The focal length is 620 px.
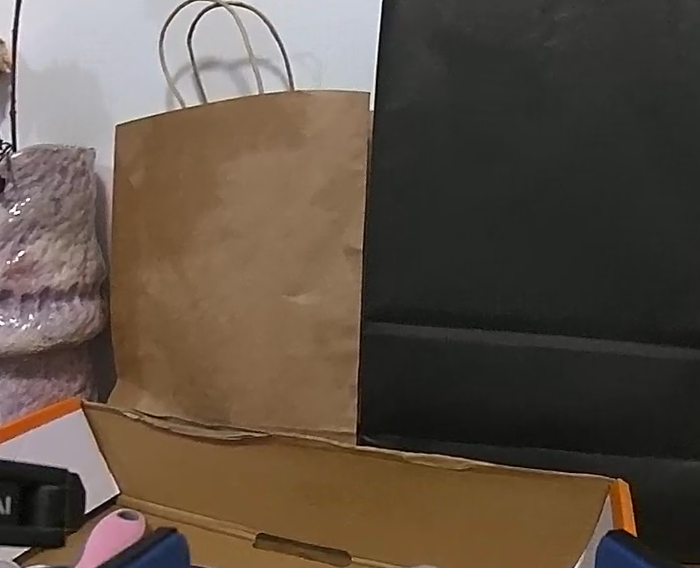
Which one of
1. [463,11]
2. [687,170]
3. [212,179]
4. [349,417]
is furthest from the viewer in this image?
[212,179]

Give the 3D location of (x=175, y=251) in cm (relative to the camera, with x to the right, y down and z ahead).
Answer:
(-11.7, -2.4, 41.1)

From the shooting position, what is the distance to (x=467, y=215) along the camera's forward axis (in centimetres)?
31.4

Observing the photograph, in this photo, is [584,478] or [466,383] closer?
[584,478]

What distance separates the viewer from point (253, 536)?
32.8 cm

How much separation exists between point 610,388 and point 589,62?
17.1 cm

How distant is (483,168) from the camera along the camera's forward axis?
31.1cm

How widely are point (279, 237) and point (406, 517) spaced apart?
18.4cm

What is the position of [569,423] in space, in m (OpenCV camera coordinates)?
(0.115, 0.071, 0.306)

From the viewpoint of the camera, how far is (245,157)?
0.392 metres

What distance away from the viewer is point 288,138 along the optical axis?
1.258ft

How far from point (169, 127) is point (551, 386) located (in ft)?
1.000

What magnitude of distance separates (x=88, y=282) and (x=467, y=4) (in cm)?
31.3

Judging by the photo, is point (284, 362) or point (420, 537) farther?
point (284, 362)

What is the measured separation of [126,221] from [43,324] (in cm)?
9.5

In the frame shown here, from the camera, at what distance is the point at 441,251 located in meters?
0.318

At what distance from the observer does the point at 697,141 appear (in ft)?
0.914

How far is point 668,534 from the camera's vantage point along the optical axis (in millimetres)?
293

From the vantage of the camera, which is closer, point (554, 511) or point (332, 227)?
point (554, 511)

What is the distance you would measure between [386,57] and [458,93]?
44 millimetres

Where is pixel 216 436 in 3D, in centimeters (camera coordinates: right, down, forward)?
(-7.3, 8.1, 32.7)

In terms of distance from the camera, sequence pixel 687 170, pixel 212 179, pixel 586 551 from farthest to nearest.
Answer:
1. pixel 212 179
2. pixel 687 170
3. pixel 586 551

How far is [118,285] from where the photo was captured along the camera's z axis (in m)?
0.440
